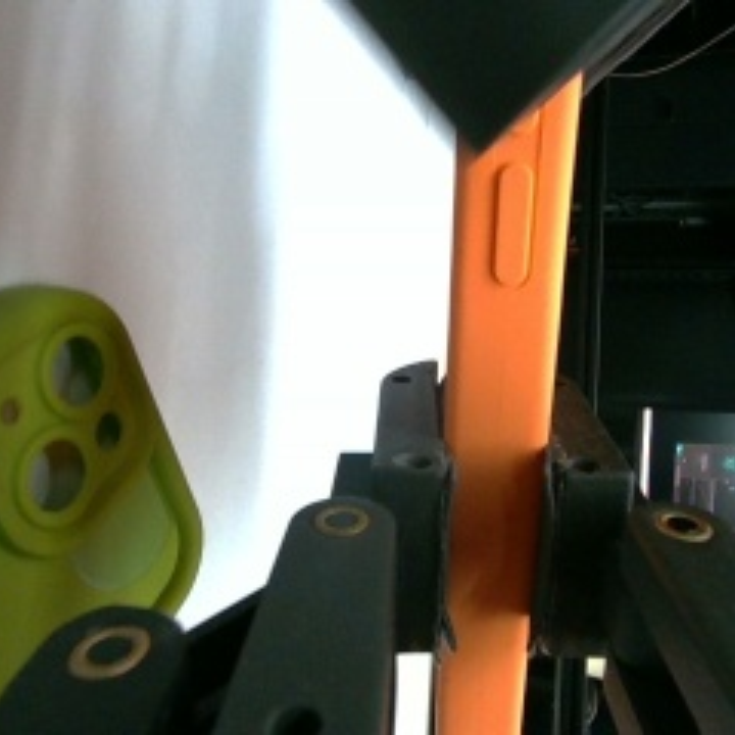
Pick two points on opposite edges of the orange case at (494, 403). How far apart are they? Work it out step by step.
True size ~ 1.3 cm
Opposite edges: (445, 399), (548, 409)
Size in pixels = sqrt((548 - 445)**2 + (409 - 399)**2) = 103 px
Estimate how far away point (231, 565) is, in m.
0.187
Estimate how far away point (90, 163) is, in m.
0.132
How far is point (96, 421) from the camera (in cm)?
12.0
